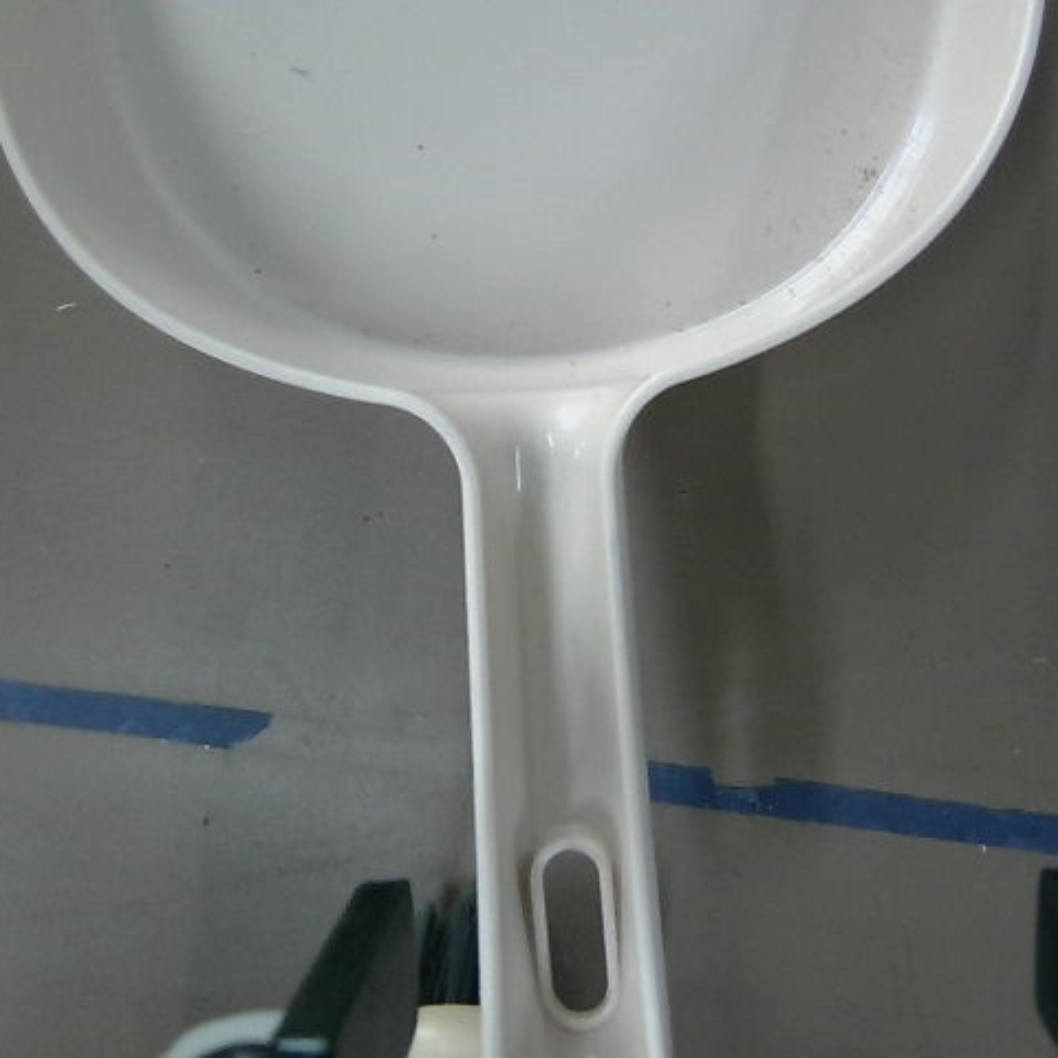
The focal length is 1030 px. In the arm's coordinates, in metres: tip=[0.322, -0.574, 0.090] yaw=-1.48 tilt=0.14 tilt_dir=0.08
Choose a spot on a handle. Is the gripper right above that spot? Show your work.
Handle: pixel (541, 799)
Spot straight below the gripper: (690, 770)
Offset right in the image ~ -0.030 m
Offset up in the image ~ 0.012 m, after correcting for the viewing angle (in raw pixels, the point is below the landing spot)
Image right, in the arm's axes = (cos(yaw), sin(yaw)) = (cos(-1.48), sin(-1.48)) = (0.091, -0.996)
Image up, in the arm's axes = (-sin(yaw), cos(yaw)) = (0.996, 0.091)
Move = offset right * image right + offset up * image up = -0.030 * (0.091, -0.996) + 0.012 * (0.996, 0.091) = (0.009, 0.031) m
Target = tip + move = (0.322, -0.574) + (0.009, 0.031) = (0.331, -0.543) m
Length of the move = sqrt(0.009**2 + 0.031**2) = 0.032 m
Lined up (within 0.02 m)? 0.032 >= 0.02, so no
